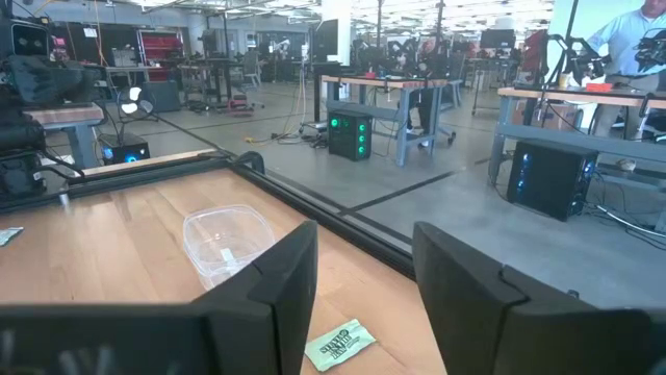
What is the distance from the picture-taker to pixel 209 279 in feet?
1.205

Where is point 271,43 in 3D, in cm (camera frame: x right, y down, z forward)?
(-86.6, -203.4, 477.1)

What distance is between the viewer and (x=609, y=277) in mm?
1780

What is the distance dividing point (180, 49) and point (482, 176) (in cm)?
418.0

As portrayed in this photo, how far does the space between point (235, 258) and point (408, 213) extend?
219.9cm

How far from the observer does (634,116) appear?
2.355 meters

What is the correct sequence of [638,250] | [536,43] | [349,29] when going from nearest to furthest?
[638,250] < [536,43] < [349,29]

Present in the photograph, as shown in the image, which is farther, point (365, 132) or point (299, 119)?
point (299, 119)

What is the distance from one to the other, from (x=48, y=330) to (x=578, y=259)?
95.42 inches

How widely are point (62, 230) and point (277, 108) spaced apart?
4472 mm

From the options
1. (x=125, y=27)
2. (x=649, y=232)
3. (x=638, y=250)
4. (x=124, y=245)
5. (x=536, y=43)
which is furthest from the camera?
(x=125, y=27)

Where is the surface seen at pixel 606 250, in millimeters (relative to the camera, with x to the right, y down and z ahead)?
(1662, 385, 2029)

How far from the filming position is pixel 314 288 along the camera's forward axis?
0.320 ft

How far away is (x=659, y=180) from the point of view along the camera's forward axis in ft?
8.569

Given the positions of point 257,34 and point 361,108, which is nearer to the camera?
point 361,108

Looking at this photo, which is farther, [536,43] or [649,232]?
[536,43]

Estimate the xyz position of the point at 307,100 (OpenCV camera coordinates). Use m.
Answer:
(-0.342, -1.193, 4.668)

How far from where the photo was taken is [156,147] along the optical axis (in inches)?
137.79

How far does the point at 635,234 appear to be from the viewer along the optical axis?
7.230ft

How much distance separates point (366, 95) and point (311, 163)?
0.963 meters

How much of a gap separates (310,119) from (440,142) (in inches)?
67.65

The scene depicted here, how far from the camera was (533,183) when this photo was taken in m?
2.589

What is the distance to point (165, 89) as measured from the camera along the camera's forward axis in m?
4.667
